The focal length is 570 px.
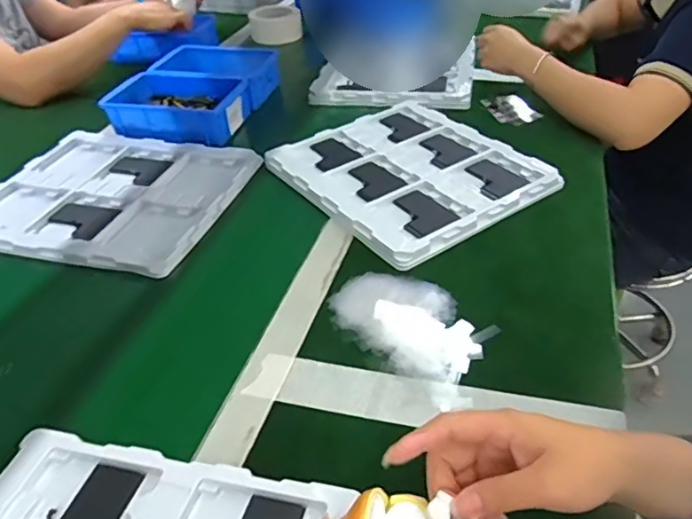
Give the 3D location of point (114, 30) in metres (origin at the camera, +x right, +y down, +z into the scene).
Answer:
(-0.423, -0.420, 1.083)

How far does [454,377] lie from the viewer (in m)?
0.518

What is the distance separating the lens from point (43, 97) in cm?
106.0

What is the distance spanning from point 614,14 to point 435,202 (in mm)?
748

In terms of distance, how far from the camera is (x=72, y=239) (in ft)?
2.379

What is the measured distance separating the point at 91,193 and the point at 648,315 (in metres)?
1.289

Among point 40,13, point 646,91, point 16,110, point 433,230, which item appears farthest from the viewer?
point 40,13

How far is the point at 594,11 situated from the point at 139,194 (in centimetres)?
98.5

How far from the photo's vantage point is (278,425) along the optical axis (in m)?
0.491

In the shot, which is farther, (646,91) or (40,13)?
(40,13)

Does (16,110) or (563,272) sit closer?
(563,272)

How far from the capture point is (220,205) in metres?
0.761

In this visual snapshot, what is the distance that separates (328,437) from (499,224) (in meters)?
0.336

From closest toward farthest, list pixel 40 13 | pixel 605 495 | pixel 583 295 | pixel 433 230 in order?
1. pixel 605 495
2. pixel 583 295
3. pixel 433 230
4. pixel 40 13

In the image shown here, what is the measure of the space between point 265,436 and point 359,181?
0.394 meters

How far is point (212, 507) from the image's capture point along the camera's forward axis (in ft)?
1.360

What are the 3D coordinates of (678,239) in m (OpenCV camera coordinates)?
(0.611, -0.036, 0.998)

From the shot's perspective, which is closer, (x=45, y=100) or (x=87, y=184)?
(x=87, y=184)

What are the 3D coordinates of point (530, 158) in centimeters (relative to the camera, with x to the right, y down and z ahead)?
(25.5, -14.0, 76.9)

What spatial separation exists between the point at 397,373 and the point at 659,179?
28.44 inches

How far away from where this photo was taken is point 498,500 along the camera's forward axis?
12.42 inches

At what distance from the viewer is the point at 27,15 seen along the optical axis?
50.44 inches

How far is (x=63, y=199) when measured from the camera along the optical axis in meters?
0.799
